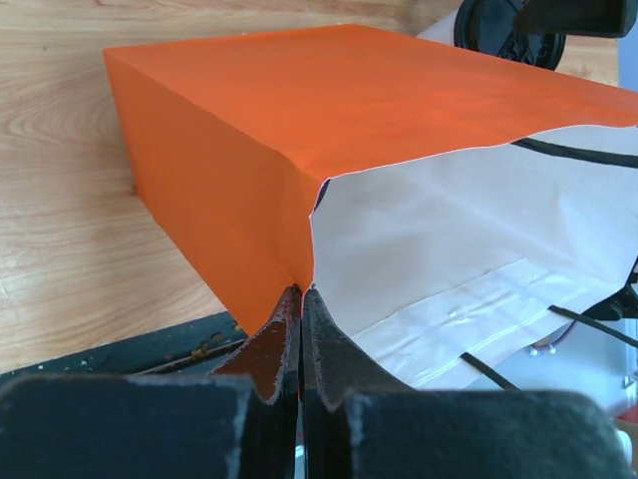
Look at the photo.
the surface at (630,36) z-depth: 72.9 cm
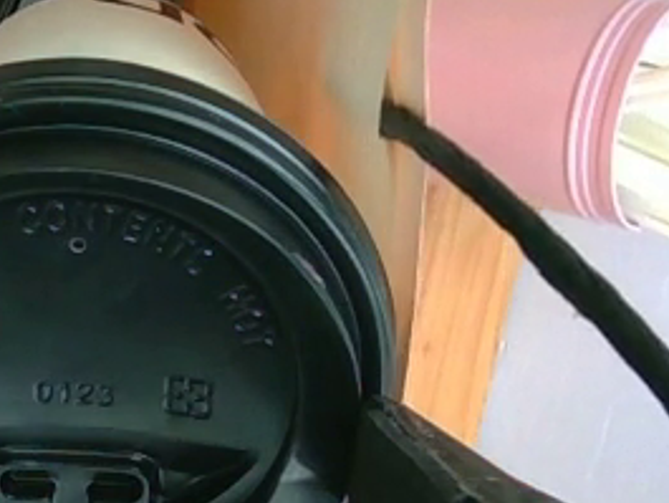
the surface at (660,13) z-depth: 51.3 cm
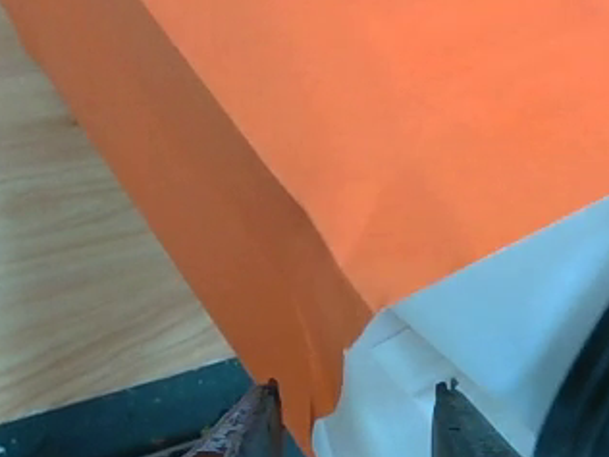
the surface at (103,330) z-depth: 35.7 cm
